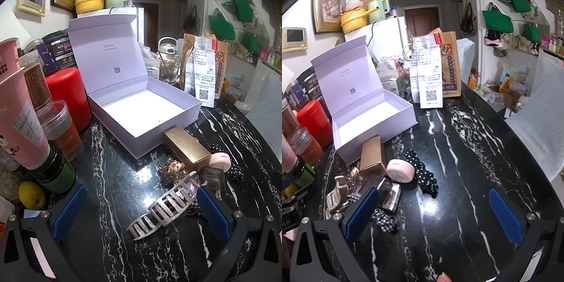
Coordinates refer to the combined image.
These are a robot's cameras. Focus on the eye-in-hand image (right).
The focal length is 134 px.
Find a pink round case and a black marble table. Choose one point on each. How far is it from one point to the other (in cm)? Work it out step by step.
Pink round case: at (400, 171), depth ≈ 21.3 cm
Black marble table: at (458, 152), depth ≈ 28.4 cm
Gap across the image ≈ 11.2 cm
Depth gap = 28.4 - 21.3 = 7.1 cm
Total distance = sqrt(gap across the image^2 + depth gap^2) = sqrt(11.2^2 + 7.1^2) = 13.3 cm
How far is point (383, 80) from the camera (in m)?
0.47
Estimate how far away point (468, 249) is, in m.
0.15
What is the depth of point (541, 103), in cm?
56.0
